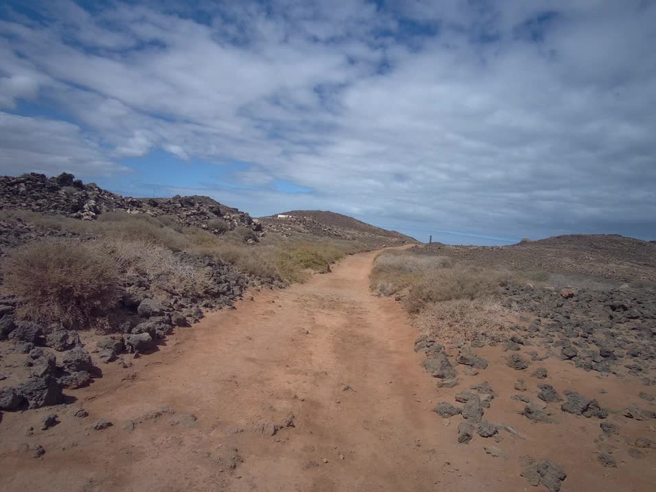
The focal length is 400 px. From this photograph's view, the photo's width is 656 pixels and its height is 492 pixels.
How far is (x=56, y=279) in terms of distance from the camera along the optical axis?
664cm

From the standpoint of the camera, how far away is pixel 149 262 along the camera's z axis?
10311 millimetres

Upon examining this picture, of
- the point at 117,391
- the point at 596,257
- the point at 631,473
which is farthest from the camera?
the point at 596,257

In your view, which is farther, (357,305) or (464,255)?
(464,255)

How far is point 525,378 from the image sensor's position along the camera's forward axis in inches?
261

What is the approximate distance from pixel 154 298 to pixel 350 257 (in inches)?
955

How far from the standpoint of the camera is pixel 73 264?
700 centimetres

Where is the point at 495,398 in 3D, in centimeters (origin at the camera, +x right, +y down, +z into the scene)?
(255, 233, 610)

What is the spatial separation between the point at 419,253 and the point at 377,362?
24407 millimetres

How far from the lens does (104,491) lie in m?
3.46

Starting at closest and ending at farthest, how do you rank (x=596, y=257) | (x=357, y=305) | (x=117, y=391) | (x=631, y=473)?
(x=631, y=473) < (x=117, y=391) < (x=357, y=305) < (x=596, y=257)

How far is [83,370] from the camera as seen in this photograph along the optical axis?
17.8 feet

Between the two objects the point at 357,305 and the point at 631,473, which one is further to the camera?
the point at 357,305

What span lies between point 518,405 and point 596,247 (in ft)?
113

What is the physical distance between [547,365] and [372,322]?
476 centimetres

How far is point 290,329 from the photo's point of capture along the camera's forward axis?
30.6 ft

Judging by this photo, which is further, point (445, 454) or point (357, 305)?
point (357, 305)

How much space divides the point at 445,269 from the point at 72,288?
11.6 meters

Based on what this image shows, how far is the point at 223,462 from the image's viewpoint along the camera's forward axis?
416 cm

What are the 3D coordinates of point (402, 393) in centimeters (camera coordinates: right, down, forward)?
(121, 242, 652)

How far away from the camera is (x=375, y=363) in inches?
308

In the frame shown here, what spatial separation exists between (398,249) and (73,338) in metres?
36.8

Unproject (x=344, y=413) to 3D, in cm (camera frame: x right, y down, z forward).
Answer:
(23, 240, 568)
